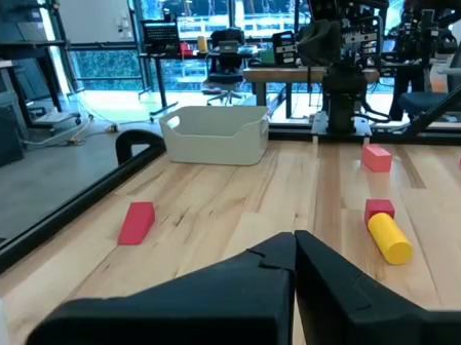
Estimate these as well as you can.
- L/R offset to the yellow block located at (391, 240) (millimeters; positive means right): +128
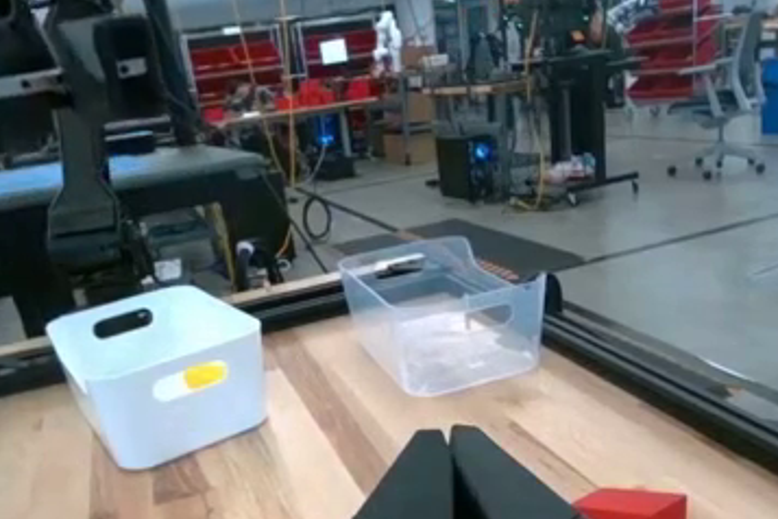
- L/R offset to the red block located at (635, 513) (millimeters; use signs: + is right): +130
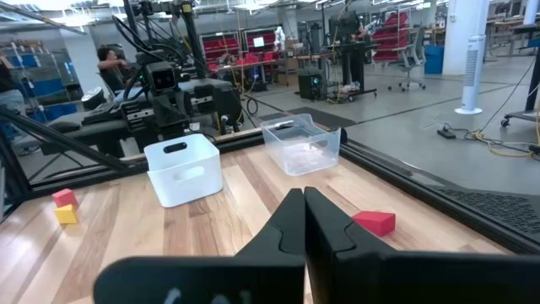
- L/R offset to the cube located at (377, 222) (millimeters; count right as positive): +131
